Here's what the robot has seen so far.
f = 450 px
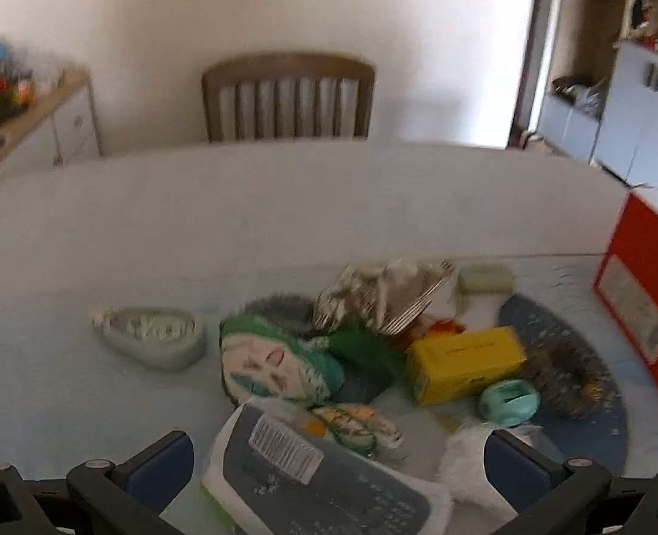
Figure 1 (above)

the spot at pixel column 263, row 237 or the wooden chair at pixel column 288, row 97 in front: the spot at pixel column 263, row 237
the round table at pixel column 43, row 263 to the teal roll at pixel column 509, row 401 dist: 431 mm
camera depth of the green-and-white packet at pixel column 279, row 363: 244 mm
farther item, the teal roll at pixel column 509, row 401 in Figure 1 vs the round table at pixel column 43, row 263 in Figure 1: the round table
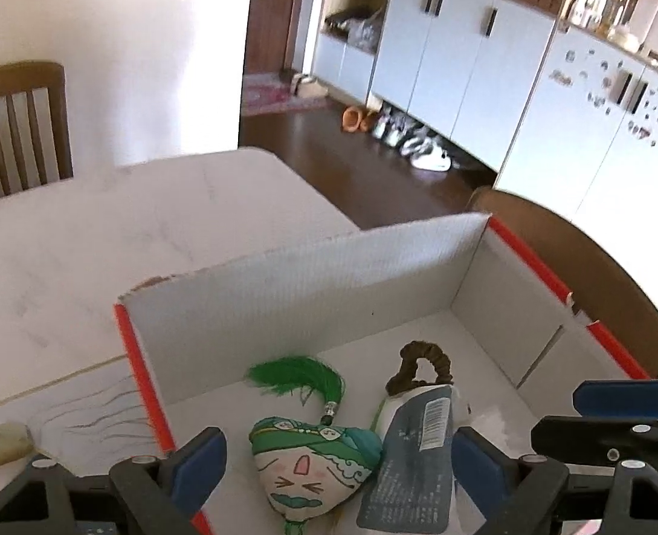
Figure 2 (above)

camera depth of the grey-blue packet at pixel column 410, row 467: 240 mm
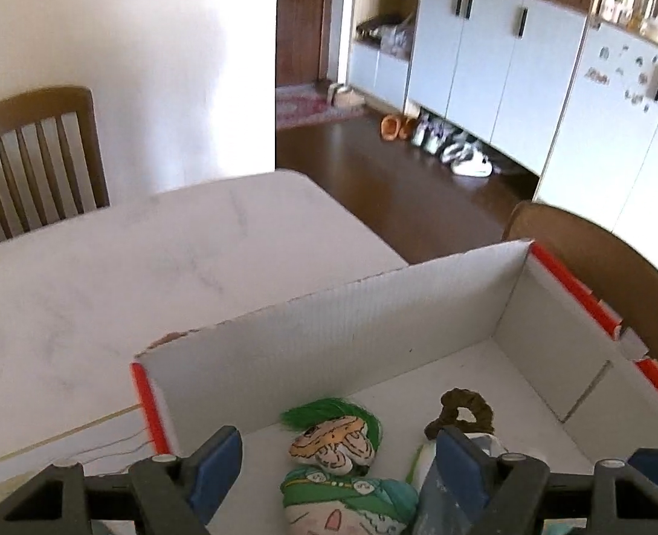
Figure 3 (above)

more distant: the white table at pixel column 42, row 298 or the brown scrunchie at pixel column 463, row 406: the white table
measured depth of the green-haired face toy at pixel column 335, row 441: 260 mm
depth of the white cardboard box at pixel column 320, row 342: 277 mm
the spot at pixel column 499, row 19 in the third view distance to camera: 1766 mm
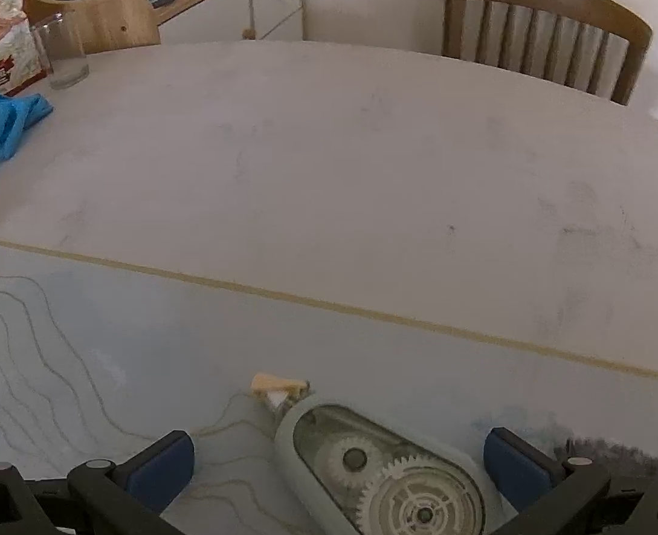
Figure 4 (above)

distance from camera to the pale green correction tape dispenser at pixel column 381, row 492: 125 mm
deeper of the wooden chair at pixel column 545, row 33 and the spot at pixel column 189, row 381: the wooden chair at pixel column 545, row 33
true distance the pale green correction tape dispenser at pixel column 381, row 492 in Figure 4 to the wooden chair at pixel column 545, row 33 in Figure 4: 1021 mm
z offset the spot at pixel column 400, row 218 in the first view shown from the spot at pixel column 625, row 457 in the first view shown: 229 mm
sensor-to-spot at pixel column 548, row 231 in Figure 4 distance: 226 mm
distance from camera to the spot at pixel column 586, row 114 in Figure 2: 1520 mm
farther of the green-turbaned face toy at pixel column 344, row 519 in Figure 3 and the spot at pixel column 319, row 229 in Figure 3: the spot at pixel column 319, row 229 in Figure 3
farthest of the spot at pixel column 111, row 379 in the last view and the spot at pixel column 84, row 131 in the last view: the spot at pixel column 84, row 131 in the last view
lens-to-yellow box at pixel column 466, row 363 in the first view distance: 263 mm
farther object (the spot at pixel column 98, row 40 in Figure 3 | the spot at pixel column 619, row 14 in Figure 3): the spot at pixel column 619, row 14 in Figure 3
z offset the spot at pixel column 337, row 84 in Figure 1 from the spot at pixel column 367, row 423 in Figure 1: 939 mm
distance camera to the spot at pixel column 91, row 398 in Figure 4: 165 mm
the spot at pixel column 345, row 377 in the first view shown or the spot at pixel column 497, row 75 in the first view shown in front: the spot at pixel column 345, row 377 in the first view shown
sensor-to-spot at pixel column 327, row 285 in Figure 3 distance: 425 mm
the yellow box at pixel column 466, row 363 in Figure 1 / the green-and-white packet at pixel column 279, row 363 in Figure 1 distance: 113 mm
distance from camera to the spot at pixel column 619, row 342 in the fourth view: 177 mm
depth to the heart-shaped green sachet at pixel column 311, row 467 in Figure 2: 235 mm
